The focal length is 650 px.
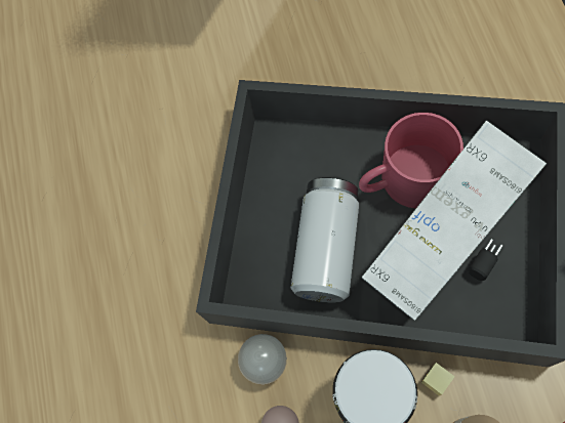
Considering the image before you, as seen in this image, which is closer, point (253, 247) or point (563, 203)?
point (563, 203)

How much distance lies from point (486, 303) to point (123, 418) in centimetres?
45.2

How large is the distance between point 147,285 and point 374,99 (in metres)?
0.369

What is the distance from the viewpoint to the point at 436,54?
0.897 metres

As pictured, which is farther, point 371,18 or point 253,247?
point 371,18

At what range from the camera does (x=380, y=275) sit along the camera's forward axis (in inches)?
27.72

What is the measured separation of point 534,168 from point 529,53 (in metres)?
0.301

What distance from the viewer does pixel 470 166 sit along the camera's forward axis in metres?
0.668

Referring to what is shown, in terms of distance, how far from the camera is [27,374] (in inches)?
31.75

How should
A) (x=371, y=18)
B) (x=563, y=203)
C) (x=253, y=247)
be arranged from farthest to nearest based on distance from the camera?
(x=371, y=18)
(x=253, y=247)
(x=563, y=203)

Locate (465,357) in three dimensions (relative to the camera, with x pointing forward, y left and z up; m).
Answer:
(0.760, -0.212, -0.170)

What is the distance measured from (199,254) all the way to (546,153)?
1.478ft

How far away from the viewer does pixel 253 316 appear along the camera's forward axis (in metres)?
0.725

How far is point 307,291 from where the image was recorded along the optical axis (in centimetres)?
74.5

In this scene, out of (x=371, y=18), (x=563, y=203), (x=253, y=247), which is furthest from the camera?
(x=371, y=18)

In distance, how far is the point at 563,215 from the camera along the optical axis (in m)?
0.728

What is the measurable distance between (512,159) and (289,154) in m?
0.307

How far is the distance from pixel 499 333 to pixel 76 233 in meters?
0.548

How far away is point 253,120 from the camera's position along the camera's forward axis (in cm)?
88.3

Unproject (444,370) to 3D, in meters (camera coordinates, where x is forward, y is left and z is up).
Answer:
(0.733, -0.182, -0.178)

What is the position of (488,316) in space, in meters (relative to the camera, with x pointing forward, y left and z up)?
(0.769, -0.242, -0.124)

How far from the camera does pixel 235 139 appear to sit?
2.630 feet
